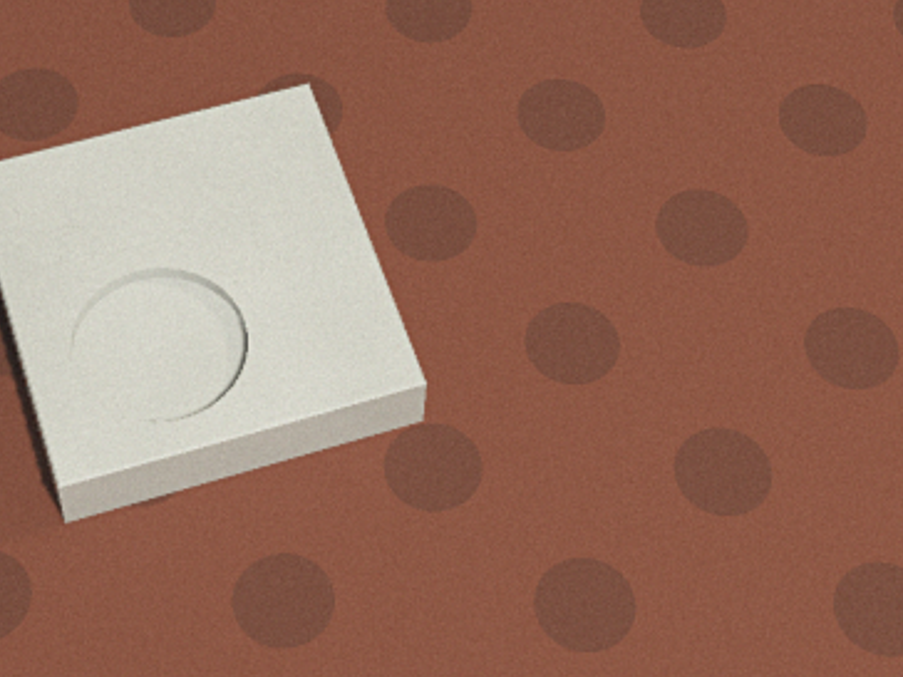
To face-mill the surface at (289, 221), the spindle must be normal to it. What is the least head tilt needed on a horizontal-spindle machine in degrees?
90
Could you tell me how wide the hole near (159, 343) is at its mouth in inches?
1.4
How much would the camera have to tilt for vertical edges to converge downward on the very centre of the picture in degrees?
30
